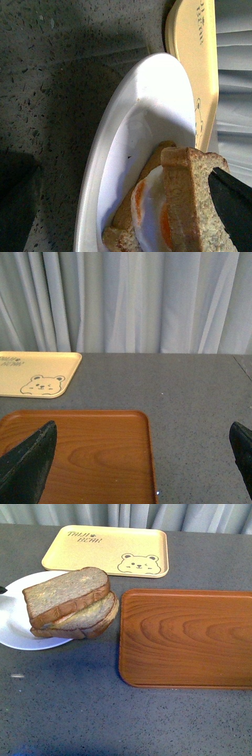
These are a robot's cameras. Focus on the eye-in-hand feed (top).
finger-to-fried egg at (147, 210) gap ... 6cm.
